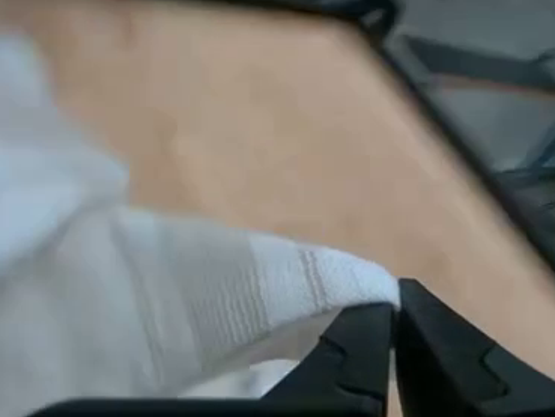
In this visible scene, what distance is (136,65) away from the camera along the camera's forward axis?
0.439 m

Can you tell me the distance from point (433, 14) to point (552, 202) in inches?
69.74

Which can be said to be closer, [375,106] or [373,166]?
[373,166]

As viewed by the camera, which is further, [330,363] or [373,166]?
[373,166]

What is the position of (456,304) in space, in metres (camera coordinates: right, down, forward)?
(0.142, 0.076, 0.370)

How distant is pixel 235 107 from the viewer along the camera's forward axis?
44.6 centimetres

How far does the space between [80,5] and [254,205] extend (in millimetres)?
260

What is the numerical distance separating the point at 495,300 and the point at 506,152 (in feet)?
7.333

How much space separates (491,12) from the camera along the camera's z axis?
375.7cm

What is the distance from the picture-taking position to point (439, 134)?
535 mm

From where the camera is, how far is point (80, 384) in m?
0.189

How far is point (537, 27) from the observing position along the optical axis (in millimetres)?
3772

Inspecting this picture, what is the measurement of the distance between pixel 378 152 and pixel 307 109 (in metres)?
0.082

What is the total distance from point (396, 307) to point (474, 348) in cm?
2.0

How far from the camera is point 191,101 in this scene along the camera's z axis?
0.431 meters

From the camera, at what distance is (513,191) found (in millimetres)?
473

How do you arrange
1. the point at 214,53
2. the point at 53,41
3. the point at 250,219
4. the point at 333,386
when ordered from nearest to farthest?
1. the point at 333,386
2. the point at 250,219
3. the point at 53,41
4. the point at 214,53

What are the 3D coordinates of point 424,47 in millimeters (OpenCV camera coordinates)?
(901, -985, 2887)

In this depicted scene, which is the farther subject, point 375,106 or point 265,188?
point 375,106

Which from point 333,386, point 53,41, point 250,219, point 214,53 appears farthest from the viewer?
point 214,53

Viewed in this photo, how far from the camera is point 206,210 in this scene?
0.356 meters

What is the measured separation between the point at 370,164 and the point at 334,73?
0.146 meters

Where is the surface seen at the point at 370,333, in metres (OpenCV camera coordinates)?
(0.015, 0.020, 0.075)
